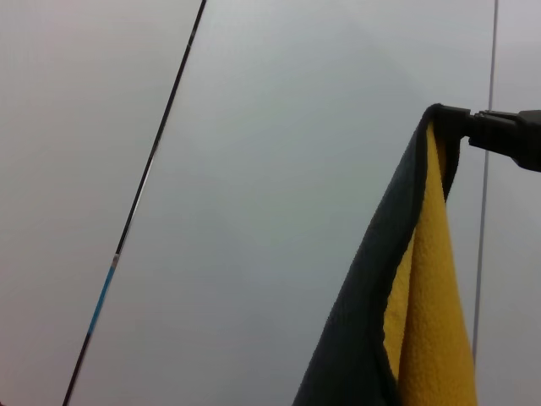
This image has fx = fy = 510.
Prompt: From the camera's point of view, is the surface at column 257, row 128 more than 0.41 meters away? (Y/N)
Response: Y

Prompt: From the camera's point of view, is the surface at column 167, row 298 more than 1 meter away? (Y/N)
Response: N

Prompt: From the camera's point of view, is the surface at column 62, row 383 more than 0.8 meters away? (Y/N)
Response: N

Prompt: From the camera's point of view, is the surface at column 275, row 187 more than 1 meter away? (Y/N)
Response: N

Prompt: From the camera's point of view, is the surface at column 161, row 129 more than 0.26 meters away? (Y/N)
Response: Y

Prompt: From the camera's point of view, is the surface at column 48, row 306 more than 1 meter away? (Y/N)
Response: N

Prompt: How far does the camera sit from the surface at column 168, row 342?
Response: Around 0.490 meters

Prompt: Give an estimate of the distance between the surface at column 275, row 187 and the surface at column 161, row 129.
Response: Around 0.134 meters

